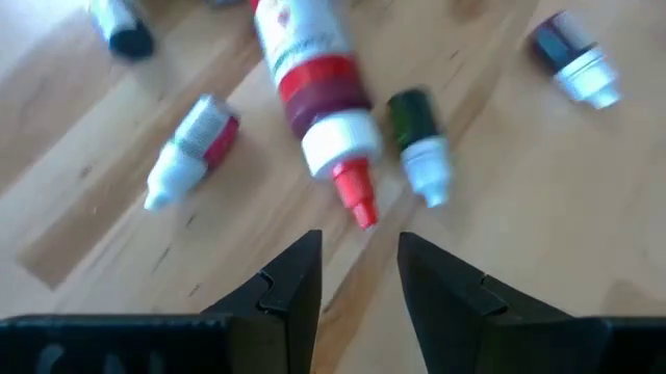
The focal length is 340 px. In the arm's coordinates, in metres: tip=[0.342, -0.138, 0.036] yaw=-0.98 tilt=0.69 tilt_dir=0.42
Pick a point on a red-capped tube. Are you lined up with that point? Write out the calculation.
Red-capped tube: pixel (311, 72)
Where the gripper would land if it went straight down: (349, 260)
Error right in the picture ≈ -0.020 m
Error up in the picture ≈ 0.066 m
Picture right, in the arm's axes = (cos(yaw), sin(yaw)) = (cos(-0.98), sin(-0.98)) = (0.557, -0.830)
Picture up, in the arm's axes = (-sin(yaw), cos(yaw)) = (0.830, 0.557)
Move = error right · picture right + error up · picture up = -0.020 · (0.557, -0.830) + 0.066 · (0.830, 0.557) = (0.044, 0.053) m
Goal = tip + move = (0.342, -0.138) + (0.044, 0.053) = (0.386, -0.085) m
Length of the move = √(0.044² + 0.053²) = 0.069 m
Lined up (within 0.02 m)? 0.069 ≥ 0.02, so no
